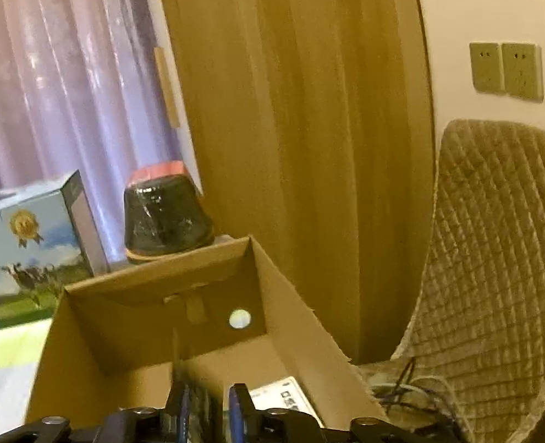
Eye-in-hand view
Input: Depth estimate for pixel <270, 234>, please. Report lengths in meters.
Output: Pixel <270, 234> sits about 0.81 meters away.
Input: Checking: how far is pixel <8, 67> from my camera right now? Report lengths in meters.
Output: Looks like 1.24 meters.
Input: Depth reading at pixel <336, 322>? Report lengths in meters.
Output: Its depth is about 0.93 meters.
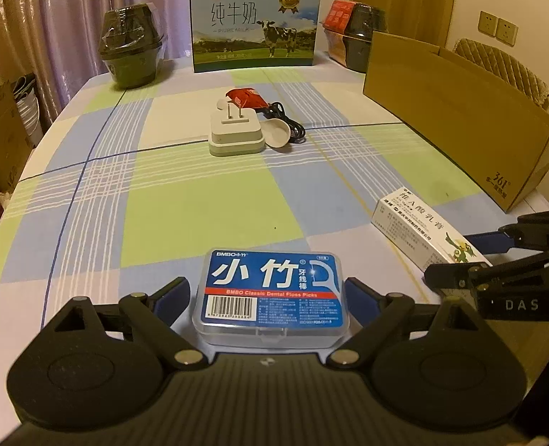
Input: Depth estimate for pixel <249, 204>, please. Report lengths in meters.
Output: Pixel <249, 204> sits about 0.23 meters away.
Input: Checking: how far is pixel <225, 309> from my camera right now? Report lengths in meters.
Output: Looks like 0.13 meters.
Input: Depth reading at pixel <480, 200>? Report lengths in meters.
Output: Its depth is about 0.26 meters.
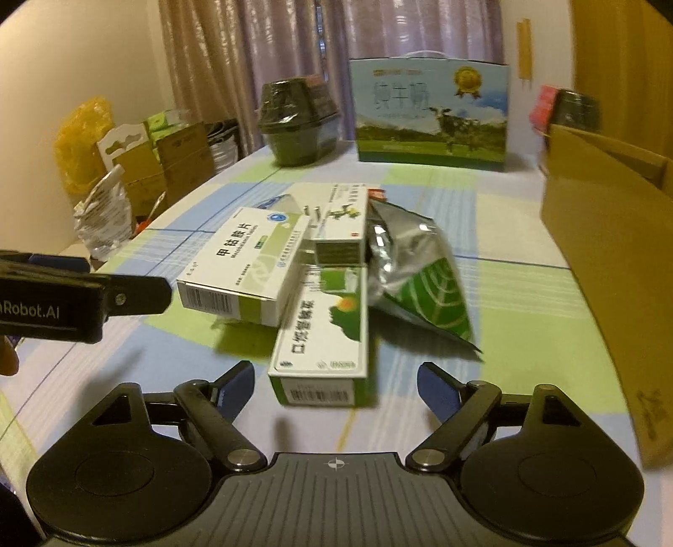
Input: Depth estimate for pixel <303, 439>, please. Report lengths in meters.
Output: Pixel <303, 439> sits about 0.17 meters away.
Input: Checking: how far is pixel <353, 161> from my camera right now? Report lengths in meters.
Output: Looks like 0.56 meters.
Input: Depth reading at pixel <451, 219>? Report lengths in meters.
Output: Its depth is about 0.36 meters.
